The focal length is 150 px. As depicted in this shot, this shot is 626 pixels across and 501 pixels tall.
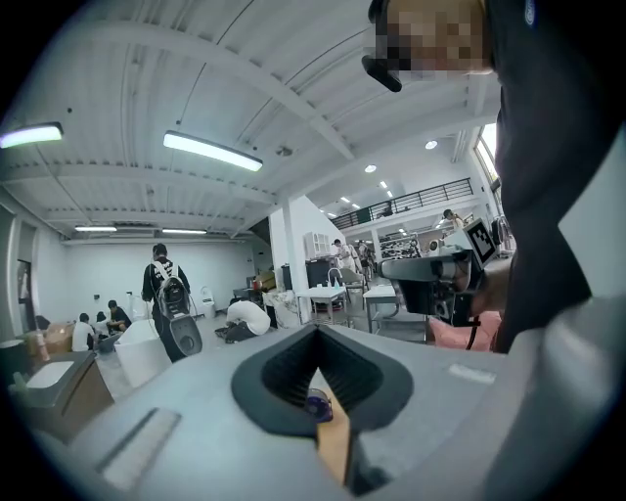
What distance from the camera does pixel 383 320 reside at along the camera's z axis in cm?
160.3

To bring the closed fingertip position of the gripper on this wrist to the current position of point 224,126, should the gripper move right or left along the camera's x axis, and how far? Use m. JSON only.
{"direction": "left", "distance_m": 1.011}

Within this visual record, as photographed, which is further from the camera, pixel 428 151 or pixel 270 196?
pixel 428 151

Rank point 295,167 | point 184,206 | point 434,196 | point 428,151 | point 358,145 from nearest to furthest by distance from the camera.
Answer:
point 358,145 < point 295,167 < point 184,206 < point 428,151 < point 434,196

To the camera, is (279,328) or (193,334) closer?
(193,334)

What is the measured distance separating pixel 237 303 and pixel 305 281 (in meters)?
1.29

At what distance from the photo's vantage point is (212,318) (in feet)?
12.19

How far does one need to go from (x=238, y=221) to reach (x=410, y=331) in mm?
4614

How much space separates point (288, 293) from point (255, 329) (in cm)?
83.2

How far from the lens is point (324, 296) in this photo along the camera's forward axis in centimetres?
201.3

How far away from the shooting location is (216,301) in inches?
168.93

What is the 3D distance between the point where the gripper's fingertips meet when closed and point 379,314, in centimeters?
197.2

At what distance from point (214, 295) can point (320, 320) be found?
388.0 cm

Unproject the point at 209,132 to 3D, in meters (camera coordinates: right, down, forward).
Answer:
(-1.199, -1.383, 1.210)

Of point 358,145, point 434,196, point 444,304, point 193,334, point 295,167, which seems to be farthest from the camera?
point 434,196

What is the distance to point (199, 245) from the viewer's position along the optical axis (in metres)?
4.11

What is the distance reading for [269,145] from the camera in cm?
167.6

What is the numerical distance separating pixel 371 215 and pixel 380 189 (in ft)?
4.78

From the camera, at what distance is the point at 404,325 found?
1.72m

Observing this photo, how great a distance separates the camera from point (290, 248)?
278.6 centimetres

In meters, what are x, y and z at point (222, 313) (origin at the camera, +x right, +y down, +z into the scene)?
(-2.976, 2.010, 4.173)

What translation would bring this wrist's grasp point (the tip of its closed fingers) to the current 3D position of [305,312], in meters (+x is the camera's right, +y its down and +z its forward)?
(-0.159, 1.074, 2.520)

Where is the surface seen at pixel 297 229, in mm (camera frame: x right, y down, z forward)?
(-316, -451, 2896)

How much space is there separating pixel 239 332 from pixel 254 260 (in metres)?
3.85

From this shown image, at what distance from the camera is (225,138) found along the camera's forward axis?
1373mm

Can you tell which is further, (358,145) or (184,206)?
(184,206)

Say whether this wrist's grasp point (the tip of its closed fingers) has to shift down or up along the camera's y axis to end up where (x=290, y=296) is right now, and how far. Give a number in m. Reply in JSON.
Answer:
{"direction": "down", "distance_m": 0.772}
